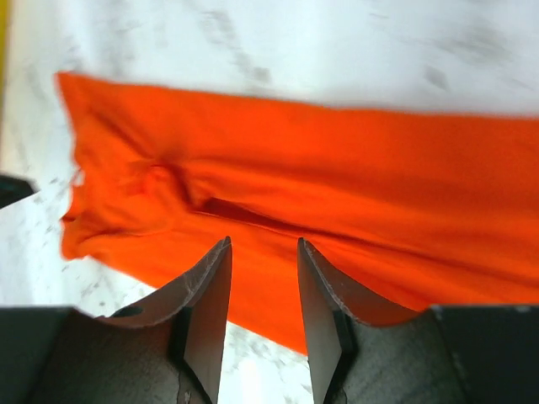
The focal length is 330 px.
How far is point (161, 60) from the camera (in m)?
0.317
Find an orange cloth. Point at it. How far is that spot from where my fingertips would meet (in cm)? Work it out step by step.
Where the fingertips would meet: pixel (263, 248), depth ~ 14.9 cm
Orange cloth: pixel (418, 202), depth ~ 21.6 cm
Ahead = object depth - fingertip depth = 21.6 - 14.9 = 6.7 cm
Right of the fingertips ~ 10.1 cm
Down from the fingertips ~ -2.1 cm
Distance = sqrt(ahead**2 + right**2 + down**2) = sqrt(6.7**2 + 10.1**2 + (-2.1)**2) = 12.3 cm
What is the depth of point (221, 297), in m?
0.116
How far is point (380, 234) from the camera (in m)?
0.233
